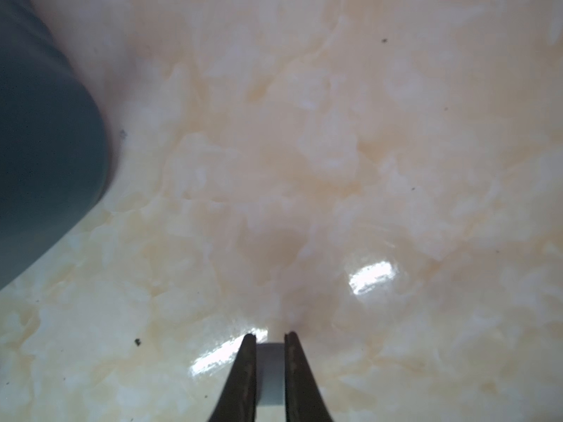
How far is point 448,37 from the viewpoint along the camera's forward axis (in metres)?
0.103

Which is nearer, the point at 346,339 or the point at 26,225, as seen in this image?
the point at 26,225

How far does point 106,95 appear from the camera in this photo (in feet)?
0.366

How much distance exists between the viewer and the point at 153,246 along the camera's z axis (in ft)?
0.388

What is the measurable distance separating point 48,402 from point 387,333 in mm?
196

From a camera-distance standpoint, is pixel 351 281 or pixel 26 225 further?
pixel 351 281

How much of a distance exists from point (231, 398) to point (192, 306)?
6.7 cm

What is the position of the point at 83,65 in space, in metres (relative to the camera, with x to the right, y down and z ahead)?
(-0.098, -0.067, 0.110)

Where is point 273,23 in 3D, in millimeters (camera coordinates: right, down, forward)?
(-4, -79, 106)

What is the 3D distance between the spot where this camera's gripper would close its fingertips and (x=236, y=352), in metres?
0.037

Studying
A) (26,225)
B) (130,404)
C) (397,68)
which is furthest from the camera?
(130,404)

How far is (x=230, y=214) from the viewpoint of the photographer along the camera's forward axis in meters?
0.115

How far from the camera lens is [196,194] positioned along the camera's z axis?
0.114m

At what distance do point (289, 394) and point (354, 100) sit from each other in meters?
0.108

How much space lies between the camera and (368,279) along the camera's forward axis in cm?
11.4

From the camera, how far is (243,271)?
0.384 ft

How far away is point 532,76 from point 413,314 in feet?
0.349

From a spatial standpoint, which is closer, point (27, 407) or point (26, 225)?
point (26, 225)

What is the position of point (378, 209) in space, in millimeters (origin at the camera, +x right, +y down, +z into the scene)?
(44, -1, 111)

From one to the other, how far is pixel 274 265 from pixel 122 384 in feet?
0.355

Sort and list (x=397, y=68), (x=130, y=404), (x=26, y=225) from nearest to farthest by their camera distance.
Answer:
(x=26, y=225) < (x=397, y=68) < (x=130, y=404)

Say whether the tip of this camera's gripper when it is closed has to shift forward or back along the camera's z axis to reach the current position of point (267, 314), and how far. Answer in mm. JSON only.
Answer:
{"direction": "forward", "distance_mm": 24}

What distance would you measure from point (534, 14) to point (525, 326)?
4.87 inches

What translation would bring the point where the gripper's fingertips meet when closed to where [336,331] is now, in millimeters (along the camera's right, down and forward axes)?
(33, 5, 23)

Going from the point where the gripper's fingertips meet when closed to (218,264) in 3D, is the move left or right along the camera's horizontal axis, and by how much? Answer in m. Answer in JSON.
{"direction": "left", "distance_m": 0.026}

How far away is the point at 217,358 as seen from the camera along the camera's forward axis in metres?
0.122

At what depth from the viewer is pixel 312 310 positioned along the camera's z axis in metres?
0.117
